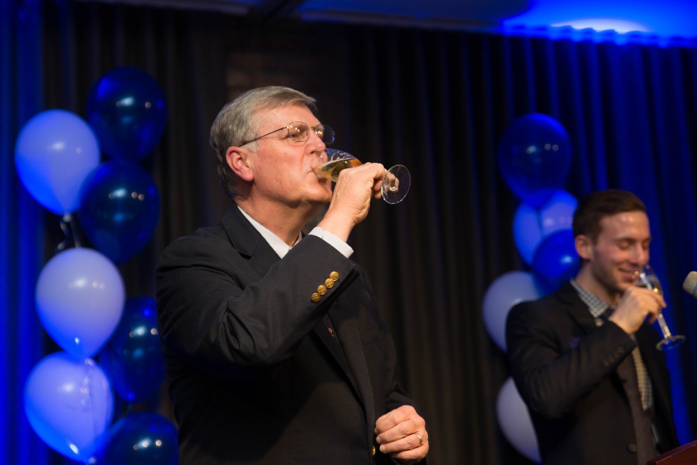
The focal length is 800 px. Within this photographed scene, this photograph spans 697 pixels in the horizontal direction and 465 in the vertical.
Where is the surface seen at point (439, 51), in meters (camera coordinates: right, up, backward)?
(0.49, 0.97, -4.27)

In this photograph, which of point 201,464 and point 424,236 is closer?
point 201,464

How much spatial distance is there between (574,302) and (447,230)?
57.1 inches

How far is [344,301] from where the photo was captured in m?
1.92

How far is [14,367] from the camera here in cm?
344

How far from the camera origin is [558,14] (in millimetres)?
4289

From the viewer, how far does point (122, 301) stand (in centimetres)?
315

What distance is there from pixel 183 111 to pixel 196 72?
192 millimetres

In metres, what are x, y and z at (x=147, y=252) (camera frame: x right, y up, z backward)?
(-0.92, -0.09, -3.65)

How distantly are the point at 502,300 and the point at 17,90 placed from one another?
2417 millimetres

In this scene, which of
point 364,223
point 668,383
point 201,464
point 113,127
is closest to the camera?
point 201,464

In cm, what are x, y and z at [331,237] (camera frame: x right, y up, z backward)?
(-3, -1, -162)

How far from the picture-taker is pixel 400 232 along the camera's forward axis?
405 centimetres

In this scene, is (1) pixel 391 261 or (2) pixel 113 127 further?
(1) pixel 391 261

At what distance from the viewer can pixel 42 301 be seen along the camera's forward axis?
306cm

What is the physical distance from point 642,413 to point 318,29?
97.6 inches

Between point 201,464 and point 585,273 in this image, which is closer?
point 201,464

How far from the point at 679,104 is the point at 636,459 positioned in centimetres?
288

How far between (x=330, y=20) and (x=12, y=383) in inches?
90.3

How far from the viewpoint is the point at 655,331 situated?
9.57 feet

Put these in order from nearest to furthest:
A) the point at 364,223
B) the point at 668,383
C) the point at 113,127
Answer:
the point at 668,383, the point at 113,127, the point at 364,223

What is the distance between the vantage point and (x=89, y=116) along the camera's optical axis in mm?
3324

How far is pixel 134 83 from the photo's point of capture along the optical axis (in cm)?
331
